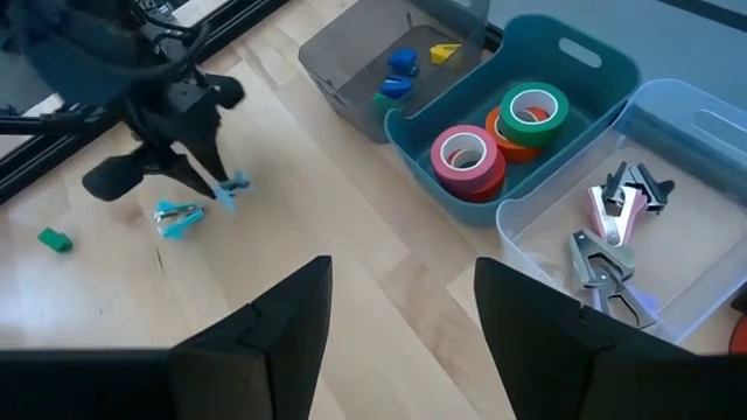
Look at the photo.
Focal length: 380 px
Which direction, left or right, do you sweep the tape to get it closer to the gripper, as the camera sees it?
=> left
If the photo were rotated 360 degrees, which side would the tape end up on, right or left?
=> right
